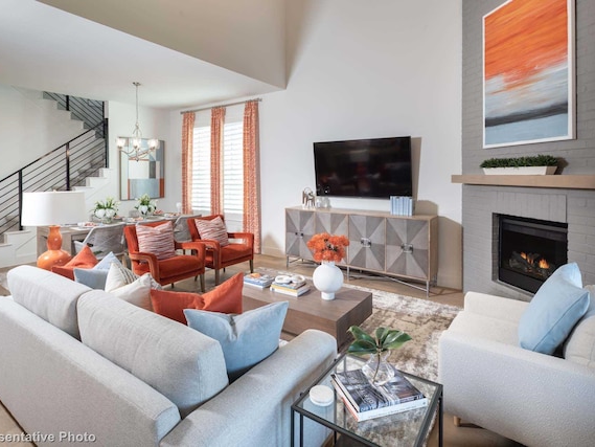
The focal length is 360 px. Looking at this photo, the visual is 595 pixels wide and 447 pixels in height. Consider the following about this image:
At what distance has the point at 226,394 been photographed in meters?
1.29

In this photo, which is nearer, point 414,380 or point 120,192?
point 414,380

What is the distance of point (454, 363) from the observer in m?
1.90

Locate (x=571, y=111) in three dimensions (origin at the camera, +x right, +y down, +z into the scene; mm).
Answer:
(2183, -893, 2977)

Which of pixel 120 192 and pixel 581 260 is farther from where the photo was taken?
pixel 120 192

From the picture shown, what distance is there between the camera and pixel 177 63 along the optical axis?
456 centimetres

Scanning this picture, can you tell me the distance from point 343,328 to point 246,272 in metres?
2.83

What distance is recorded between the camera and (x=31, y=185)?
259 inches

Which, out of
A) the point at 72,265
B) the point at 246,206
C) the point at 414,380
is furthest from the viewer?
the point at 246,206

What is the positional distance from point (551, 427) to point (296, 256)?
4194 mm

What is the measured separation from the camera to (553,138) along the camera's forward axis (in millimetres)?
3136

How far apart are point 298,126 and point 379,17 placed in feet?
6.16

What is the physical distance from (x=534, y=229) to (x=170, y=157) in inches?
264

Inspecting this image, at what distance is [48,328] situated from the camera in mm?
1742

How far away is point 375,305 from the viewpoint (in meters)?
3.98

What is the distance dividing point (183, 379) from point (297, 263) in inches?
185

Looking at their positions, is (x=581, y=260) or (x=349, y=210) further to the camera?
(x=349, y=210)

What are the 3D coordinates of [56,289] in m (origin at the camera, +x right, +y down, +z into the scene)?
(-1.24, 0.34, 1.85)

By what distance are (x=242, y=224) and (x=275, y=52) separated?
9.86 feet

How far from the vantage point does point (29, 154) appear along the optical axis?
666 centimetres

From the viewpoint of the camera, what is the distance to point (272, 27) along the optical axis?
18.5 feet

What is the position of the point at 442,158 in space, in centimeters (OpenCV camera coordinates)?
(184, -82, 467)

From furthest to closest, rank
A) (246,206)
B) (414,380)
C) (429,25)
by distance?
(246,206) > (429,25) > (414,380)
